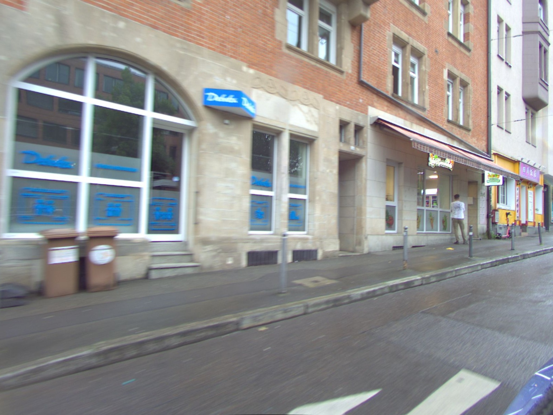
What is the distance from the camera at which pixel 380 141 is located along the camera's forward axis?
34.4 feet

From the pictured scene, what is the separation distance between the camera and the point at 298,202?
340 inches

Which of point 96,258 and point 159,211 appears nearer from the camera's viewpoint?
point 96,258

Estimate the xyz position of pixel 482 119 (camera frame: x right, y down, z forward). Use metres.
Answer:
(9.22, -3.79, 15.47)

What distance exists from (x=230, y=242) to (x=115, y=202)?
227 centimetres

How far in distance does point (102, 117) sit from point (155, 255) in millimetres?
6018

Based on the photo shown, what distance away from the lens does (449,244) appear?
40.8ft

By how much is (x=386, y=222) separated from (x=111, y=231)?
8460 millimetres

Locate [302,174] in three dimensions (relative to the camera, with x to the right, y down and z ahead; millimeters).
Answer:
(668, -818, 8882)

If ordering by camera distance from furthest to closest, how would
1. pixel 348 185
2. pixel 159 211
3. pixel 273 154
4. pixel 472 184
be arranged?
1. pixel 472 184
2. pixel 348 185
3. pixel 273 154
4. pixel 159 211

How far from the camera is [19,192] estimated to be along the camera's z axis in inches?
200

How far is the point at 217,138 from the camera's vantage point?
6882mm

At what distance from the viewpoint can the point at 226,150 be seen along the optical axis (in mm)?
7023

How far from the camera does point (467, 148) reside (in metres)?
14.2

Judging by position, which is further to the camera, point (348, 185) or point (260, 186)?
point (348, 185)

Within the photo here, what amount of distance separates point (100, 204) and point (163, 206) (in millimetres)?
1252

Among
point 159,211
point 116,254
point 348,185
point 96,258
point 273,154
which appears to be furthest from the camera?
point 348,185

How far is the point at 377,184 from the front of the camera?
1037 centimetres

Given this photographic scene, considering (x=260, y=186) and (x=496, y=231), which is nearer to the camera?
(x=260, y=186)

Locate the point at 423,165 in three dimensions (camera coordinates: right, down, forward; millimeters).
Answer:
(5384, -1467, 12657)

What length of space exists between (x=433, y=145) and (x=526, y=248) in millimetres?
5412

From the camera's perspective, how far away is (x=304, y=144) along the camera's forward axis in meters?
8.96

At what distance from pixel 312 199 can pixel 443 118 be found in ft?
24.9
